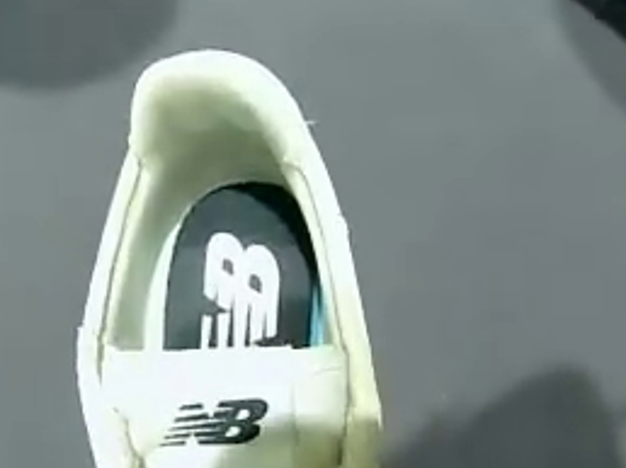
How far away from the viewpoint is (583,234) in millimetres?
257

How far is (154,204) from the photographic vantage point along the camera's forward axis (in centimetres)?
16.5

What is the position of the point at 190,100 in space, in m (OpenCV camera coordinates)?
(-0.033, -0.039, 0.141)

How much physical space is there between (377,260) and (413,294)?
0.023m

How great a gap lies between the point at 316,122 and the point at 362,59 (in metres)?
0.056

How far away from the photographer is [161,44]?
0.946 ft

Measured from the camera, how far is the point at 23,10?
0.303 metres

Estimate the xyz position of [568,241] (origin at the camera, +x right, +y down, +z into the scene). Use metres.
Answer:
(0.139, -0.002, 0.254)

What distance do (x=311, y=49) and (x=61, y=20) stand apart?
0.552ft

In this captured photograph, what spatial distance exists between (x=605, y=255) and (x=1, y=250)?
12.72 inches

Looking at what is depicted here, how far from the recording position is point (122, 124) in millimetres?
264

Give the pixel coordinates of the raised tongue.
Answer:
(209,452)

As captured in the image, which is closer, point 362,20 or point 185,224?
point 185,224

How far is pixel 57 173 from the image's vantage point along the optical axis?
0.250 meters

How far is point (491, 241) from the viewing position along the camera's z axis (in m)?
0.249

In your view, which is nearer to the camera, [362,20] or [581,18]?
[362,20]

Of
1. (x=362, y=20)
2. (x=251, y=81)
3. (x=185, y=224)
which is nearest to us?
(x=251, y=81)

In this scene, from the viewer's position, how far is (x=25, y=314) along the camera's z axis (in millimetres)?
218
